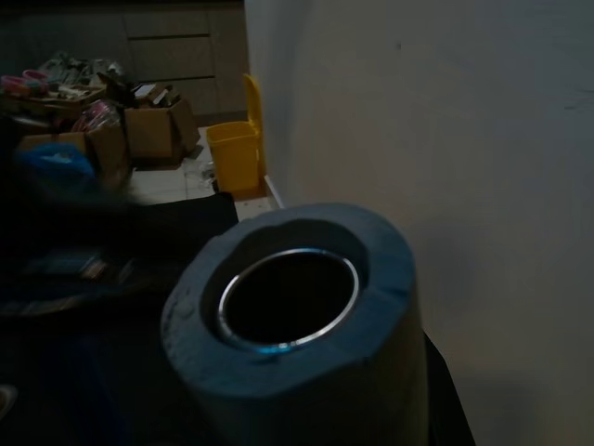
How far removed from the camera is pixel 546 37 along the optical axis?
21.9 cm

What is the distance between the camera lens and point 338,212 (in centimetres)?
7.9

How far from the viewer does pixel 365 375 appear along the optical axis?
57mm

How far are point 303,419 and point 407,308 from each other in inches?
0.94

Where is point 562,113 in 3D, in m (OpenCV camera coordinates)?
(0.156, -0.061, 0.219)

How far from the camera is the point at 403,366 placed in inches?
2.37

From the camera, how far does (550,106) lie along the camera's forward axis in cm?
22.5

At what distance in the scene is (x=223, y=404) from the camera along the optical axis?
5.7 centimetres

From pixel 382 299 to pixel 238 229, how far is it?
3.4 centimetres

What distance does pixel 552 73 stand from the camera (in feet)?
0.721

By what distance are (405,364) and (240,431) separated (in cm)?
2.9

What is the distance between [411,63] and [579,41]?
172 mm

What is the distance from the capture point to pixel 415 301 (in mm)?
64

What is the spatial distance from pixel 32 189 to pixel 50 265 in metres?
0.020

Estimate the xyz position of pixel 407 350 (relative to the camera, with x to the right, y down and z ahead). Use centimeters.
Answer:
(1.8, 2.1, 6.1)

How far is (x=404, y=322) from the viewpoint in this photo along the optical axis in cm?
6.0

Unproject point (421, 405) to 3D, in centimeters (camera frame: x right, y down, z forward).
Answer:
(2.3, 3.5, 6.9)
